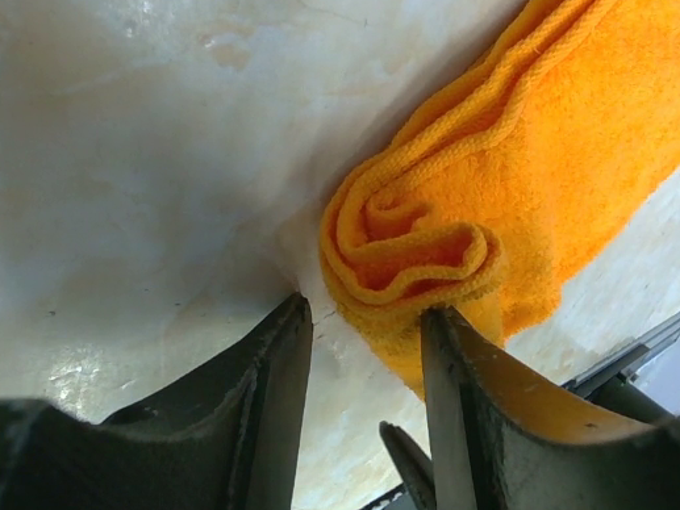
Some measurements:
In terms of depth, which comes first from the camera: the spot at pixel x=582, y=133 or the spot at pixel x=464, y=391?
The spot at pixel x=464, y=391.
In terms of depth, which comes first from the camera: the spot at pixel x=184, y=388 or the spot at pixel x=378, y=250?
The spot at pixel x=184, y=388.
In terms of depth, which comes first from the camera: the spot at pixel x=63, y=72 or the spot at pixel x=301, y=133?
The spot at pixel x=63, y=72.
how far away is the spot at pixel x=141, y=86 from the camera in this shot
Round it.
9 cm.
